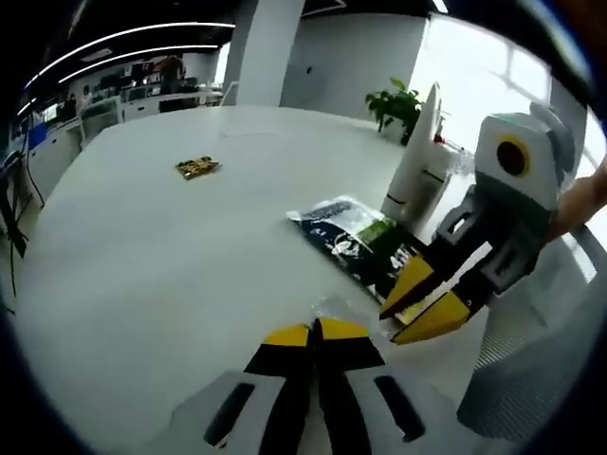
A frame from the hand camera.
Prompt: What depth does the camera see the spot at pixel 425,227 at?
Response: It's about 26.7 cm away.

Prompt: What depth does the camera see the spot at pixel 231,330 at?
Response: It's about 11.0 cm away.

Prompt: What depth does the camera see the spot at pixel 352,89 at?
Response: It's about 233.6 cm away.

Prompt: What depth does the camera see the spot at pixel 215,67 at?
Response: It's about 378.9 cm away.

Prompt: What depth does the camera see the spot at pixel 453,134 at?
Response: It's about 169.9 cm away.

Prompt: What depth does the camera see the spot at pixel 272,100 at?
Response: It's about 252.1 cm away.

